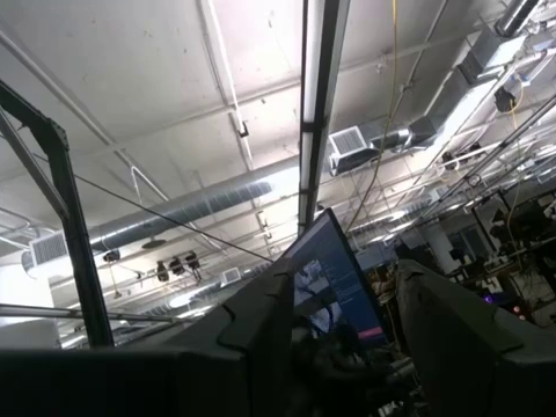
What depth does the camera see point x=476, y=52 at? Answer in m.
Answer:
It's 3.17 m away.
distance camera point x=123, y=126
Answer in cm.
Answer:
The camera is 291 cm from point x=123, y=126.
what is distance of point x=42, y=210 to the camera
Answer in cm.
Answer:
348 cm.
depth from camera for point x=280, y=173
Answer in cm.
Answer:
I'd estimate 374 cm.
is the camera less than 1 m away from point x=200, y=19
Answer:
Nope
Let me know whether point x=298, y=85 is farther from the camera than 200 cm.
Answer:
Yep
